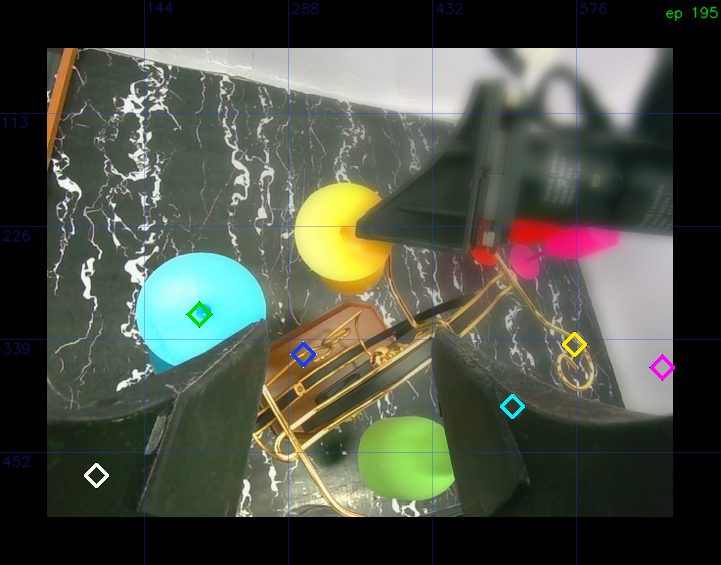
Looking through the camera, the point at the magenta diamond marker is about seventy-one centimetres away.
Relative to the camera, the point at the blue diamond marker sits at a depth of fifty centimetres.
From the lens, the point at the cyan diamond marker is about seven centimetres away.
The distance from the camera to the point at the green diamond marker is twenty-three centimetres.
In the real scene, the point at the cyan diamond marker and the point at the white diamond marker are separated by seven centimetres, point to point.
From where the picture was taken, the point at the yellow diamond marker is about seventy-four centimetres away.
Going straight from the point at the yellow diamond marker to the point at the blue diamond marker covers fifty-five centimetres.
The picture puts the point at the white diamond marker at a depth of six centimetres.
